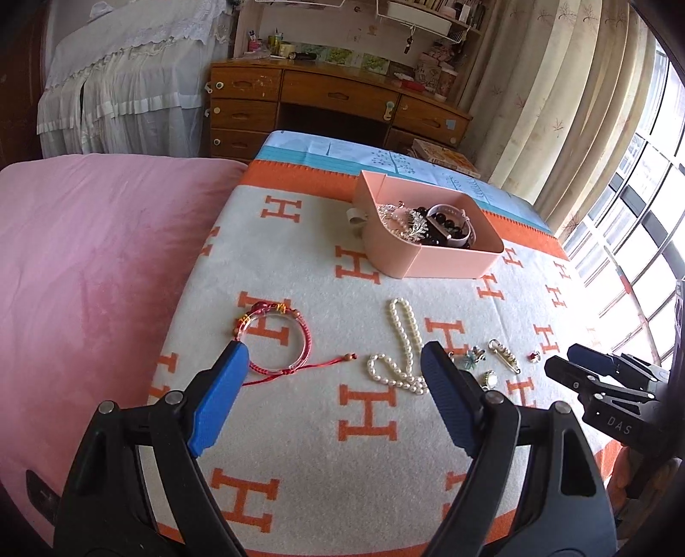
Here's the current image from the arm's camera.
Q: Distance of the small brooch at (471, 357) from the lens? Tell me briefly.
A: Depth: 21.4 centimetres.
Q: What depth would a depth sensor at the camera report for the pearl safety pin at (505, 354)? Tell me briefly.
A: 23.0 centimetres.
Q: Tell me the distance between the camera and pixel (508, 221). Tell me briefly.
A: About 43.5 centimetres from the camera.
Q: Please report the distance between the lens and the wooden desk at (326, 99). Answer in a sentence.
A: It's 94.7 centimetres away.
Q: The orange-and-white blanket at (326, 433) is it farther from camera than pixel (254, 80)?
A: nope
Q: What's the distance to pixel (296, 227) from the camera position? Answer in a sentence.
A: That's 29.5 centimetres.
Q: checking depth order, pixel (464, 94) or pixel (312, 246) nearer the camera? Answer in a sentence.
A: Pixel (312, 246) is in front.
